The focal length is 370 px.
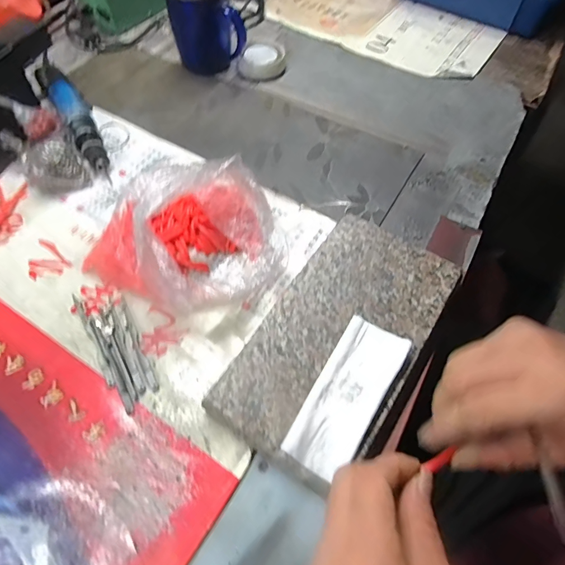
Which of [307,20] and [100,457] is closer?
[100,457]

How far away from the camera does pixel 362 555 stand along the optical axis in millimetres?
172

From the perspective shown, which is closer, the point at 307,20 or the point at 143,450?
the point at 143,450

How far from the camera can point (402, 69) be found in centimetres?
59.9

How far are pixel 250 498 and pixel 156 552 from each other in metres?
0.076

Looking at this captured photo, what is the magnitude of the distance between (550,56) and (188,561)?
85.4 cm

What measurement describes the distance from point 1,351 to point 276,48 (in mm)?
568

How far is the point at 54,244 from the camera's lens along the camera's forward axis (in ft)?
1.388

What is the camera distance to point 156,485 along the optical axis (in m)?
0.299

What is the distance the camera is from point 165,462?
0.307m

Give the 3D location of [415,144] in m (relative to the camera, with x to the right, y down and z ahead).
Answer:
(0.178, -0.185, 0.501)

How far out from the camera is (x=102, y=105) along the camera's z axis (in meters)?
0.557

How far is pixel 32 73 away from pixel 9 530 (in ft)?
1.878

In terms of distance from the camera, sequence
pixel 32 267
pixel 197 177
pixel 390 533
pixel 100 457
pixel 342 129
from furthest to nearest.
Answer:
pixel 342 129 → pixel 32 267 → pixel 197 177 → pixel 100 457 → pixel 390 533

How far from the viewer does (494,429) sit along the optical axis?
0.649ft

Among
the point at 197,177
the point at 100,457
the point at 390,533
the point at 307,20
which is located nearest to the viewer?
the point at 390,533

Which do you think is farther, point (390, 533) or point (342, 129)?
point (342, 129)

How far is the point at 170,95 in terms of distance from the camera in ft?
1.863

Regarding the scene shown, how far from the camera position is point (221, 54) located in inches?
22.55

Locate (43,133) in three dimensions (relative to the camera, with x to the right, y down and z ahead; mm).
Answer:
(-288, -179, 451)

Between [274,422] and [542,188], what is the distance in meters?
1.577

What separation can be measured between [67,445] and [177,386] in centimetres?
9.9

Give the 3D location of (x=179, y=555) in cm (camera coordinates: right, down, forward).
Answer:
(-7.5, 19.9, 27.3)
